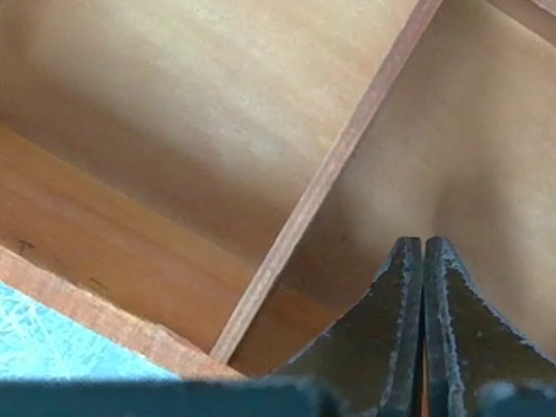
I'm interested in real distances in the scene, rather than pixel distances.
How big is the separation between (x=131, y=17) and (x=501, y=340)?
120mm

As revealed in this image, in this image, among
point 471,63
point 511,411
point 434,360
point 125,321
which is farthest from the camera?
point 471,63

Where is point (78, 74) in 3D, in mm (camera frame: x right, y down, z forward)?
(-44, -31, 178)

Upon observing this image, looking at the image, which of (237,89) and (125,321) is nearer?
(125,321)

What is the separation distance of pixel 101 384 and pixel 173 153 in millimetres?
144

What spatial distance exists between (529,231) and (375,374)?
10.1 cm

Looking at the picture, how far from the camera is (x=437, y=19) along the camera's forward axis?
0.159m

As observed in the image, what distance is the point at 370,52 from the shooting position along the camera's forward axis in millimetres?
164

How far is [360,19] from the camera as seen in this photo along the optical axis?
0.532 ft

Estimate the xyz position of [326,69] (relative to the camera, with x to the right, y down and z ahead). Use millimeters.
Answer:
(12, -32, 167)

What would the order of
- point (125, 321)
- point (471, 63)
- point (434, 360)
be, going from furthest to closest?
point (471, 63) → point (125, 321) → point (434, 360)

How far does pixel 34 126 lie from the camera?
0.182 meters

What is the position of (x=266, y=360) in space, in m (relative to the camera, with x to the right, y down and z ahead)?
(-0.001, 0.029, 0.142)

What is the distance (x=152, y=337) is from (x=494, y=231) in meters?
0.082

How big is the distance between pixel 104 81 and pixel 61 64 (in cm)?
1.0

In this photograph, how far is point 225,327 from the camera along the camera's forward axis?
135 mm

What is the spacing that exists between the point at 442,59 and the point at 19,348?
0.415 ft

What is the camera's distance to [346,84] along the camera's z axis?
0.546 feet

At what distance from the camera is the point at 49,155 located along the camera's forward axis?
0.181 m

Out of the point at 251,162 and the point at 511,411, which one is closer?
the point at 511,411

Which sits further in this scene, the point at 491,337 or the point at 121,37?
the point at 121,37

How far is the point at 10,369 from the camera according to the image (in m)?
0.200

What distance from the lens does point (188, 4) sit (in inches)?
6.65
